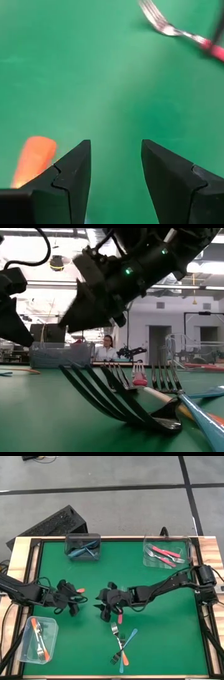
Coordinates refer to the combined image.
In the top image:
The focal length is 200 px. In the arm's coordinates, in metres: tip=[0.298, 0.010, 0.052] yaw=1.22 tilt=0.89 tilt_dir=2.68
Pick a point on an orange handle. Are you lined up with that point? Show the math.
Orange handle: at (33, 158)
Spot straight below the gripper: (101, 174)
Gap right in the image ~ -0.052 m
Gap up in the image ~ 0.009 m
Image right, in the arm's axes = (cos(yaw), sin(yaw)) = (cos(1.22), sin(1.22)) = (0.344, 0.939)
Image up, in the arm's axes = (-sin(yaw), cos(yaw)) = (-0.939, 0.344)
Move = gap right * image right + gap up * image up = -0.052 * (0.344, 0.939) + 0.009 * (-0.939, 0.344) = (-0.026, -0.046) m
Target = tip + move = (0.298, 0.010) + (-0.026, -0.046) = (0.272, -0.036) m
Distance to move = sqrt((-0.026)**2 + (-0.046)**2) = 0.053 m
Lined up (within 0.02 m)? 0.053 >= 0.02, so no
